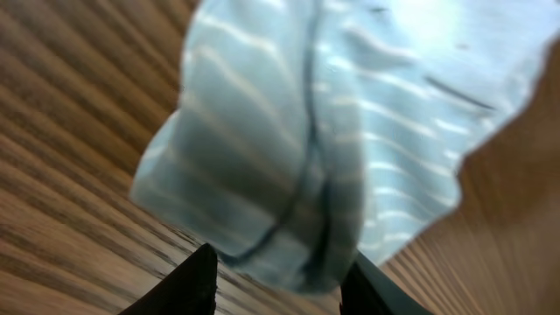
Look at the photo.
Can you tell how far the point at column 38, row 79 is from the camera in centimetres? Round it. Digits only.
8
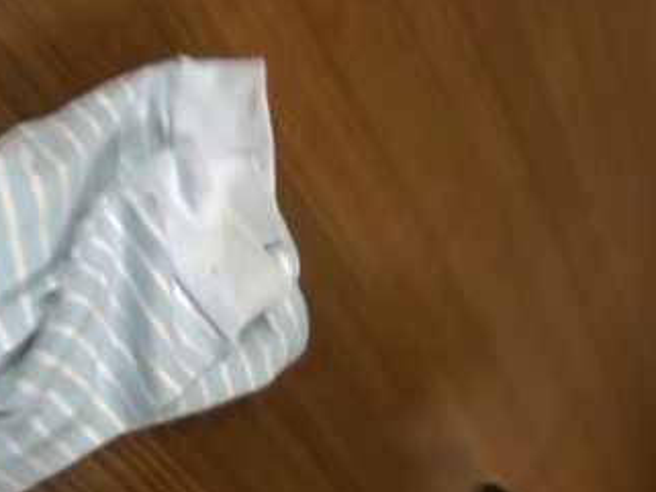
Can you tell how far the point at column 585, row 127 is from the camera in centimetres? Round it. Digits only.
48
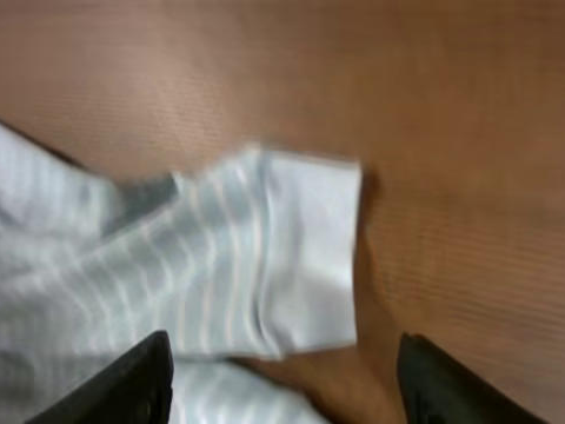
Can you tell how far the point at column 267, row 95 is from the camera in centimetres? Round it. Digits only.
15
